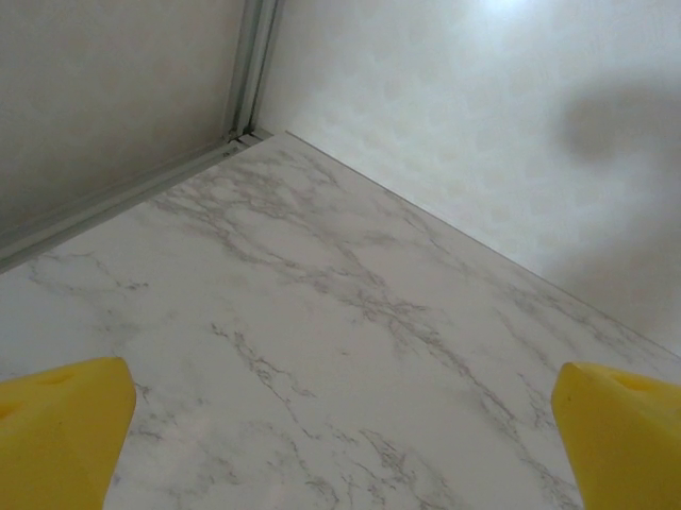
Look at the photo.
**What's the camera's distance to pixel (x=531, y=155)? Report lengths in centimeters.**
47.3cm

**camera to pixel (x=459, y=15) distance pls
Report lengths in centimeters.**
43.4cm

**Would you say pixel (x=68, y=472) lies more than 5cm from where the camera is?**
yes

**Which has more distance from the camera: pixel (x=63, y=261) or pixel (x=535, y=177)?**
pixel (x=535, y=177)

